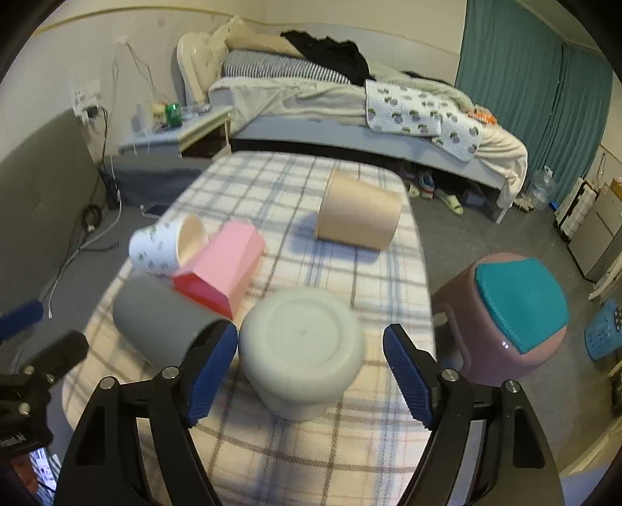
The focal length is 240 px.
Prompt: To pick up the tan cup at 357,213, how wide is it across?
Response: The real width of the tan cup at 357,213 is roughly 86 mm.

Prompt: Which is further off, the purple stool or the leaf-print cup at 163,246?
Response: In terms of distance to the camera, between the purple stool and the leaf-print cup at 163,246 the larger belongs to the purple stool.

